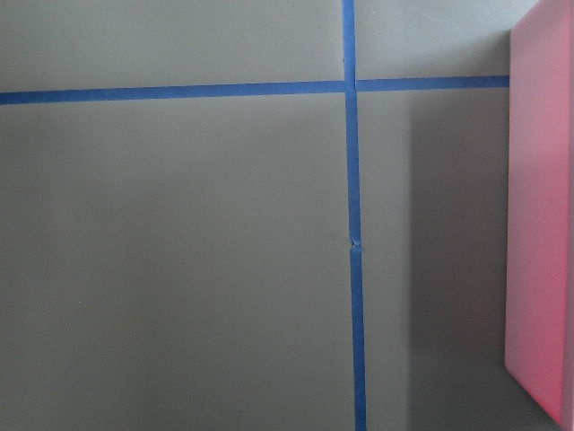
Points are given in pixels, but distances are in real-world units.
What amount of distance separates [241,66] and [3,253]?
25.6 cm

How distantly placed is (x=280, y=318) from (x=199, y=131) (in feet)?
0.57

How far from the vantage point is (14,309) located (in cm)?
35.6

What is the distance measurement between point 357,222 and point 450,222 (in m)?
0.08

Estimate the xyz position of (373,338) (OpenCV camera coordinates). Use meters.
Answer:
(0.075, 0.104, 0.361)

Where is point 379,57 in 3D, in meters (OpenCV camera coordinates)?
(0.077, -0.134, 0.348)

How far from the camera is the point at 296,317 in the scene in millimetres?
360

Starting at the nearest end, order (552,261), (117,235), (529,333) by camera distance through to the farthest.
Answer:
(552,261), (529,333), (117,235)

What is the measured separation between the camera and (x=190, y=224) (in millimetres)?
354

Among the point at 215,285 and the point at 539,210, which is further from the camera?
the point at 215,285

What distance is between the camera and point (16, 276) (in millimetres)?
354

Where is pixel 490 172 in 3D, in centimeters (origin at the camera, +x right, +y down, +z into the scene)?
(17.2, -3.8, 35.5)

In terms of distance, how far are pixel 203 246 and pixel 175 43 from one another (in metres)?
0.17

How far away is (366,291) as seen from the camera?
35.9 centimetres

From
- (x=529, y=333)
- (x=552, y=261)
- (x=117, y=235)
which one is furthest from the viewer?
(x=117, y=235)

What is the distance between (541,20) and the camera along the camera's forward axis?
11.68 inches

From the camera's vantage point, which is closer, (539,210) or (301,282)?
(539,210)

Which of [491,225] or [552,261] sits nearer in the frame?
[552,261]

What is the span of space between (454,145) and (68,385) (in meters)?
0.39

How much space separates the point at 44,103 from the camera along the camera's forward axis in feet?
1.14

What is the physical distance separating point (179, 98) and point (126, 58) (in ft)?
0.18

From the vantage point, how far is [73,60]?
0.34 meters

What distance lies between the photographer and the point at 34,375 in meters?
0.36
